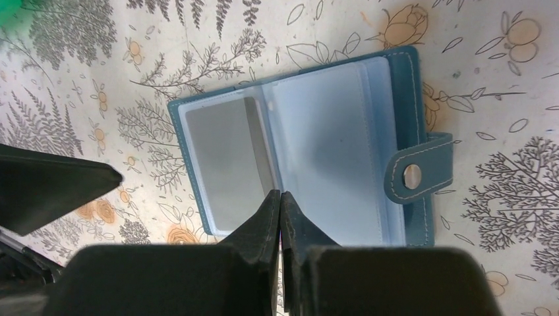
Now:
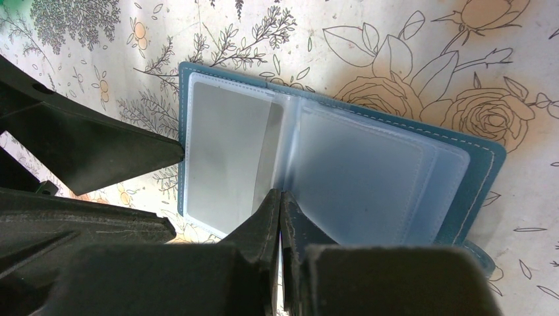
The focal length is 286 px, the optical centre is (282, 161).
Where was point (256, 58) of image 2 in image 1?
[235, 70]
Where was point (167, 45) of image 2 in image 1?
[159, 61]
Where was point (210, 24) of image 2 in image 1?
[196, 43]
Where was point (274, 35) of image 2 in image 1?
[249, 51]
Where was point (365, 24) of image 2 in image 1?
[318, 42]
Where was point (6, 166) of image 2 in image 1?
moved
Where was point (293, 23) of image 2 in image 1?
[263, 42]
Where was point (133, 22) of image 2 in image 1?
[128, 41]
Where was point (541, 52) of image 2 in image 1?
[438, 62]
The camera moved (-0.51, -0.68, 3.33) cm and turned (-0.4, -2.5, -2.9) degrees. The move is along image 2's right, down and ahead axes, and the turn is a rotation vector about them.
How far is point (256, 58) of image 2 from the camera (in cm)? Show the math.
In image 1: (235, 70)
Lens distortion: small
With the camera's turn undone = (235, 70) rotated by (0.4, 2.5, 2.9) degrees = (252, 66)
Parallax in y = 66 − 58 = 8 px, too small to triangulate
Estimated depth ≈ 14.2 cm
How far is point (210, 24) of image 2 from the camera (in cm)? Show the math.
In image 1: (196, 43)
Lens distortion: small
With the camera's turn undone = (196, 43) rotated by (0.4, 2.5, 2.9) degrees = (215, 38)
Parallax in y = 38 − 24 = 14 px
Pixels from centre = 38 − 161 = -123 px
Depth = (focal length × move down − pixels from centre × move ahead) ÷ parallax = (286 × (-0.68) − (-123) × 3.33) ÷ 14 = (-194.48 − (-409.59)) ÷ 14 = 215.11 ÷ 14 = 15.4 cm
